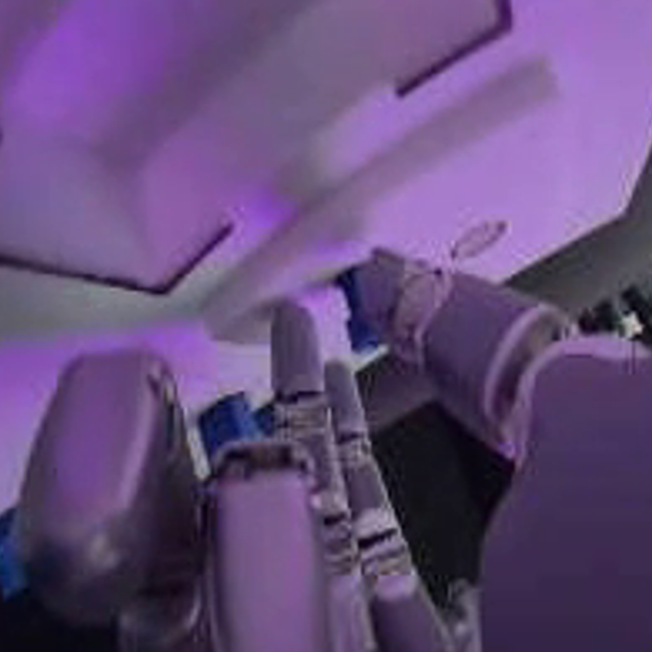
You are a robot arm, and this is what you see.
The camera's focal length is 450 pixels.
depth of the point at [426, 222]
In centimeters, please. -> Roughly 13.9 cm
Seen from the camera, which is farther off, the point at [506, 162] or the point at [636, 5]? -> The point at [506, 162]
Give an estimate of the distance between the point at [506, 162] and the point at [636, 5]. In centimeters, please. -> Roughly 5.4 cm
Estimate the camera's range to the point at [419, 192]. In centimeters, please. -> Roughly 12.3 cm
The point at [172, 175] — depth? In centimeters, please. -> Roughly 6.3 cm
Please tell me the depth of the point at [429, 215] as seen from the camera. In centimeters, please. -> Roughly 13.7 cm
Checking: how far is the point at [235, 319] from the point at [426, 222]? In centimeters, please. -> Roughly 6.3 cm
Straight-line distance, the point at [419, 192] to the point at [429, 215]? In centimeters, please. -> Roughly 1.6 cm
